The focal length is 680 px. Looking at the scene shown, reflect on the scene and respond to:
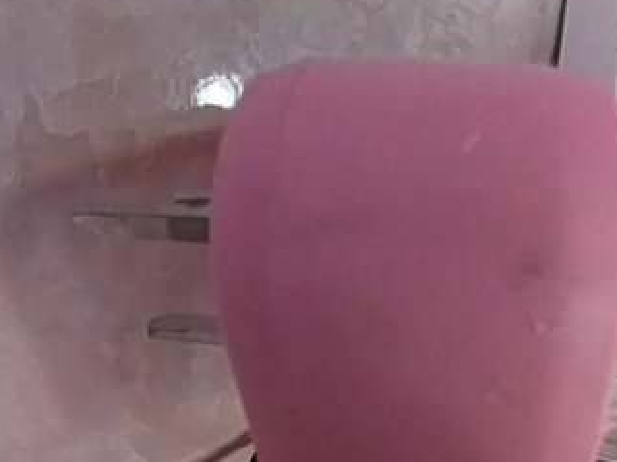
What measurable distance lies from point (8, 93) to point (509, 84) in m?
0.129

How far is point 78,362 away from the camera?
0.158m

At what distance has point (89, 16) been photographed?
155mm

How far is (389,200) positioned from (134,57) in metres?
0.135

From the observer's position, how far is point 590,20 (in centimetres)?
27.7

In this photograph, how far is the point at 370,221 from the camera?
45 millimetres

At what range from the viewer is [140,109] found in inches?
6.55

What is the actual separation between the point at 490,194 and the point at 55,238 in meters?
0.131

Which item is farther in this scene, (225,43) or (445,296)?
(225,43)

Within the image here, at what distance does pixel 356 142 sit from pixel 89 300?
0.129m

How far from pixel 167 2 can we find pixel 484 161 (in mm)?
144

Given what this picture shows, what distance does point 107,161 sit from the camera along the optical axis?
6.37 inches

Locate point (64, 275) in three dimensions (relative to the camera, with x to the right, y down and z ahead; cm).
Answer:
(-5.8, 1.1, 15.6)

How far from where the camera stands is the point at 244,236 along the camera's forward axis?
0.154 ft

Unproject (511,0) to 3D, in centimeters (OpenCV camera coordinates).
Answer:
(8.4, -9.7, 26.8)

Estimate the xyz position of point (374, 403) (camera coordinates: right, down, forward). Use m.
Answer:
(0.005, 0.013, 0.051)

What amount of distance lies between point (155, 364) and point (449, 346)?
13.7 cm

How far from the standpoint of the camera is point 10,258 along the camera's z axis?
0.147m

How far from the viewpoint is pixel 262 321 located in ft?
0.161

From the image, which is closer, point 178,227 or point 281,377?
point 281,377
